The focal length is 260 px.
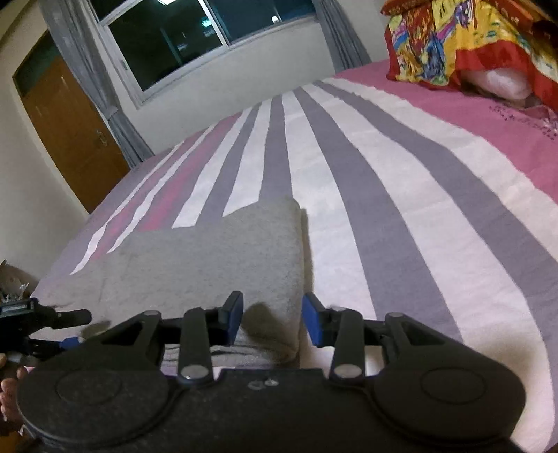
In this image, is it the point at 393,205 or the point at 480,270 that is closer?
the point at 480,270

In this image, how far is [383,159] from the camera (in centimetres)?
29.1

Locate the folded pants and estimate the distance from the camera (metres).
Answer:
(209, 261), 0.235 metres

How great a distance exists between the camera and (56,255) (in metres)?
1.594

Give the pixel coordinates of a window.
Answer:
[191,31]

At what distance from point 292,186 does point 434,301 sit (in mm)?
233

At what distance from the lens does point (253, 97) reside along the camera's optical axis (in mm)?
1687

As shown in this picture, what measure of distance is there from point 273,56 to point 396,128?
1645 mm

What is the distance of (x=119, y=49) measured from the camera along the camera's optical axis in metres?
1.305

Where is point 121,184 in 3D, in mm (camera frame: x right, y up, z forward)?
(-760, 260, 1069)

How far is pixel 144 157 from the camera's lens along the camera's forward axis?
1.725 metres

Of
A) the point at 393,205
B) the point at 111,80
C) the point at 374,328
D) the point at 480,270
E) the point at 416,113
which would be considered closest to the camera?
the point at 374,328

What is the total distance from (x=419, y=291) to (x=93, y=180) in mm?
2470

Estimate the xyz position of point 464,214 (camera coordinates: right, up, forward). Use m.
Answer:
(0.165, 0.020, 0.179)

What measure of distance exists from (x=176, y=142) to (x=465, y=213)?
2.018 meters

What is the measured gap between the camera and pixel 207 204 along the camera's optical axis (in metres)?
0.396

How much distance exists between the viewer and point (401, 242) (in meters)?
0.192

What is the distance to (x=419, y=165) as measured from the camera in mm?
255

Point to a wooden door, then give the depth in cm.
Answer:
(70, 139), 156.2 cm

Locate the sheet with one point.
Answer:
(488, 139)

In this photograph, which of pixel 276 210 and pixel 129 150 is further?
pixel 129 150
